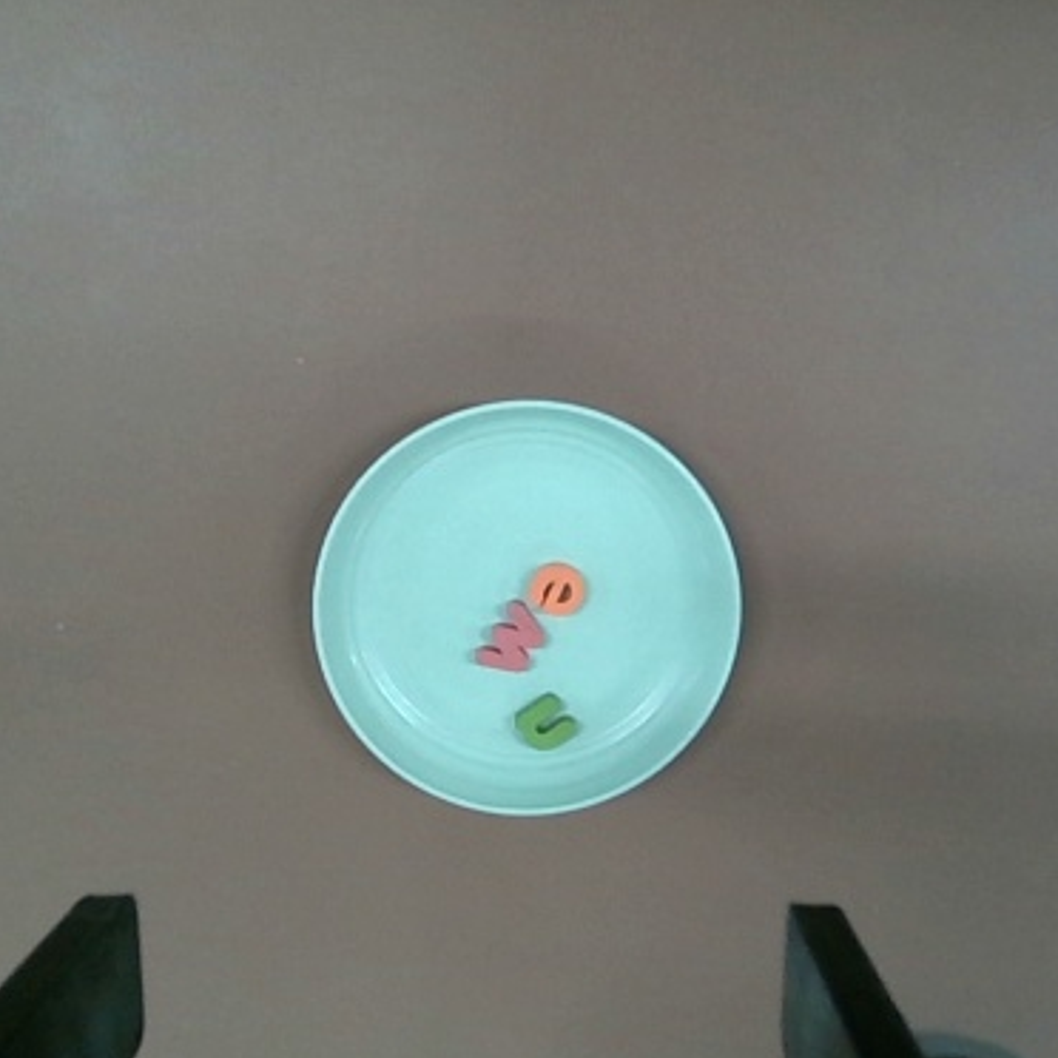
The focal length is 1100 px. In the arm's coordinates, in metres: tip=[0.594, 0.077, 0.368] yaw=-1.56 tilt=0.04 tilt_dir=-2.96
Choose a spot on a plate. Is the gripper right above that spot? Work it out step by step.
Plate: at (501, 493)
Going straight down, the gripper lands at: (509, 537)
Offset right in the image ≈ -0.003 m
Offset up in the image ≈ 0.021 m
Image right, in the arm's axes = (cos(yaw), sin(yaw)) = (cos(-1.56), sin(-1.56)) = (0.011, -1.000)
Image up, in the arm's axes = (-sin(yaw), cos(yaw)) = (1.000, 0.011)
Move = offset right × image right + offset up × image up = -0.003 × (0.011, -1.000) + 0.021 × (1.000, 0.011) = (0.021, 0.003) m
Goal = tip + move = (0.594, 0.077) + (0.021, 0.003) = (0.615, 0.080) m
Length of the move = √(0.021² + 0.003²) = 0.021 m
Lined up (within 0.02 m)? 0.021 ≥ 0.02, so no
